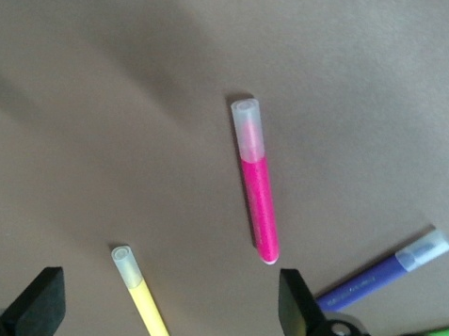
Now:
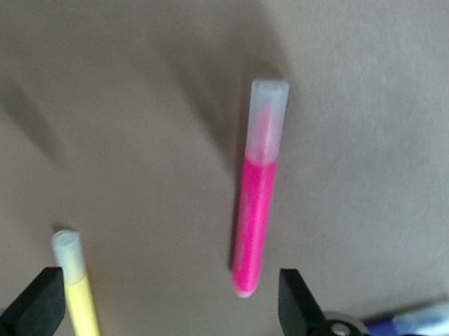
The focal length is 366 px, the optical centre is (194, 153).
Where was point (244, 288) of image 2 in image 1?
[269, 258]
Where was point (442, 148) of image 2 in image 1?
[387, 115]
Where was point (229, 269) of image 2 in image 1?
[254, 246]
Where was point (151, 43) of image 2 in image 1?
[150, 96]
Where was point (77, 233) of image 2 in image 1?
[129, 247]
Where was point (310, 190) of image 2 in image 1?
[298, 170]
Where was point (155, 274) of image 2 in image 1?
[197, 264]
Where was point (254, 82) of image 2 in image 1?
[232, 105]
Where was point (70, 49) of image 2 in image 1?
[93, 114]
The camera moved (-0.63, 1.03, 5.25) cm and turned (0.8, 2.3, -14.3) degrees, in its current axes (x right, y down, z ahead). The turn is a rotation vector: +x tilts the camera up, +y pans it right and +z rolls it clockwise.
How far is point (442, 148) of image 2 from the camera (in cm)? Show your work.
Match in image 1: (387, 115)
Lens distortion: small
With the camera's turn undone = (387, 115) rotated by (-0.8, -2.3, 14.3) degrees = (371, 167)
Disparity in x = 371 − 442 = -71 px
Pixels from centre = 371 − 194 = 177 px
Depth = (focal length × move right − pixels from centre × move ahead) ÷ disparity = (366 × (-0.63) − 177 × 5.25) ÷ (-71) = (-230.58 − 929.25) ÷ (-71) = -1159.83 ÷ (-71) = 16.3 cm
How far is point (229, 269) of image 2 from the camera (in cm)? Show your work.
Match in image 1: (254, 246)
Lens distortion: small
With the camera's turn undone = (254, 246) rotated by (-0.8, -2.3, 14.3) degrees = (214, 261)
Disparity in x = 214 − 229 = -15 px
Pixels from centre = 214 − 194 = 20 px
Depth = (focal length × move right − pixels from centre × move ahead) ÷ disparity = (366 × (-0.63) − 20 × 5.25) ÷ (-15) = (-230.58 − 105) ÷ (-15) = -335.58 ÷ (-15) = 22.4 cm
